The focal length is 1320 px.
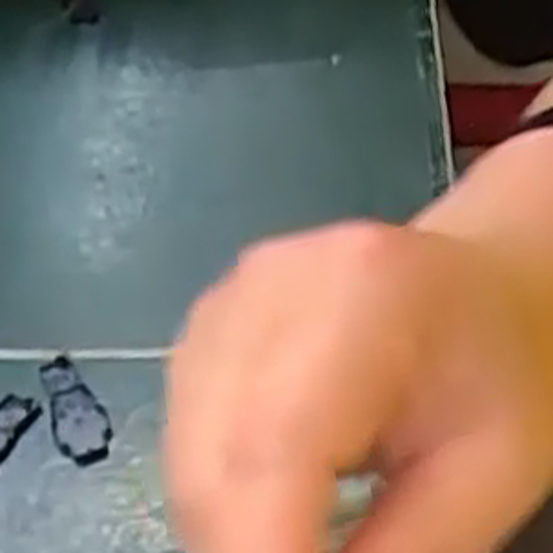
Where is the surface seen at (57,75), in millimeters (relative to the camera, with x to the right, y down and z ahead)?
(-85, -78, 510)

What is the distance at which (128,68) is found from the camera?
0.514m

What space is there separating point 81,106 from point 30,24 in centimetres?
5.5

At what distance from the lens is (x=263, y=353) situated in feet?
0.758

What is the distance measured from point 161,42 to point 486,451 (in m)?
0.322

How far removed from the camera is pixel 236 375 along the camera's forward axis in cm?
23.5

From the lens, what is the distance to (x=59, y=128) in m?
0.491

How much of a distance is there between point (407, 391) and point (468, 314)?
0.083 ft

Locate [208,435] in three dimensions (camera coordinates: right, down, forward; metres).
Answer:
(-0.012, 0.028, 0.234)

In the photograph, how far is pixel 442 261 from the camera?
25.0cm

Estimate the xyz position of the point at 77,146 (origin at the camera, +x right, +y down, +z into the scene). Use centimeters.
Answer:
(-7.3, -4.8, 48.2)

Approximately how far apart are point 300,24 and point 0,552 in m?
0.266

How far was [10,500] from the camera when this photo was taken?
0.367 metres

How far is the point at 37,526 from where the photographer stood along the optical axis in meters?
0.361

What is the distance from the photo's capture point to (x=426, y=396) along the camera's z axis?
0.232 metres

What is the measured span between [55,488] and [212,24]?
23.9 cm

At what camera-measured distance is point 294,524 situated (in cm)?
21.4
